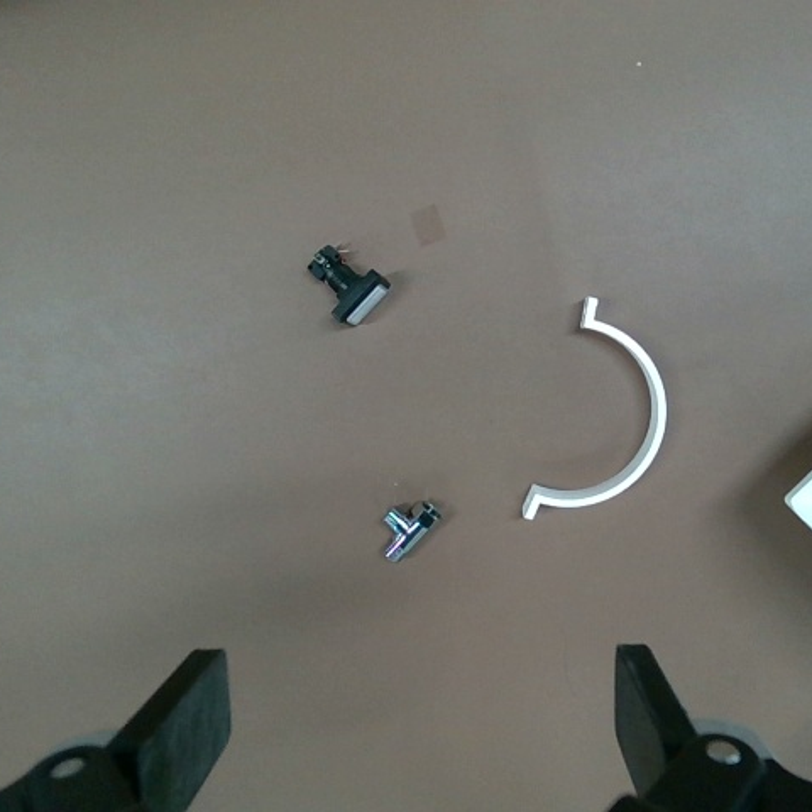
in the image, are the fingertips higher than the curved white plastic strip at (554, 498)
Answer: No.
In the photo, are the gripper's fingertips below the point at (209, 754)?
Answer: No.
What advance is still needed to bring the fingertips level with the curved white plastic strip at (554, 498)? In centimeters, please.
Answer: That'd be 39.4 cm.
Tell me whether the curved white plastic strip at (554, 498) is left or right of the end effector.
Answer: Right.
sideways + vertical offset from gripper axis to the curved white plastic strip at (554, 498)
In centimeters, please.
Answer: It's 8.4 cm right and 4.5 cm down.
